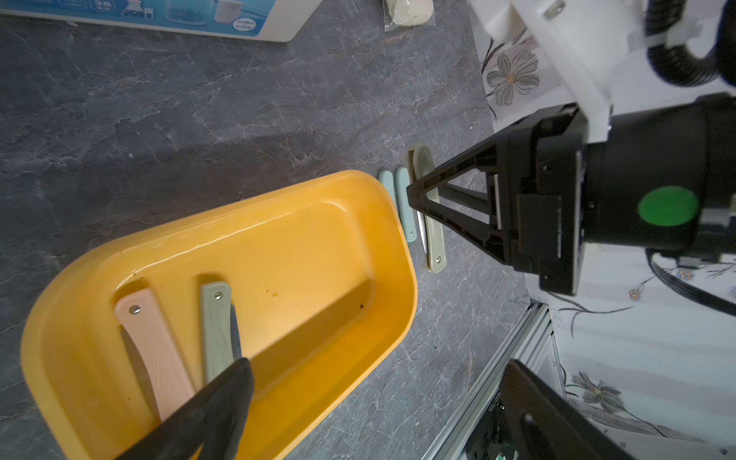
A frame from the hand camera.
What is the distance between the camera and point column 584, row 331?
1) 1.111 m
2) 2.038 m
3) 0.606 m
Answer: 3) 0.606 m
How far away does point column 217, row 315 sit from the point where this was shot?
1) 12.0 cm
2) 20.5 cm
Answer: 2) 20.5 cm
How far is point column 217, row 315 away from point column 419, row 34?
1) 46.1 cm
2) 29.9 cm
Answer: 1) 46.1 cm
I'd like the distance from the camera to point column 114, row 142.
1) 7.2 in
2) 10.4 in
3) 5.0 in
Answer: 1) 7.2 in
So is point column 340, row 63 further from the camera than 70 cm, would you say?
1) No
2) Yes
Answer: 1) No
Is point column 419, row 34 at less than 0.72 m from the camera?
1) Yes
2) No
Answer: 1) Yes
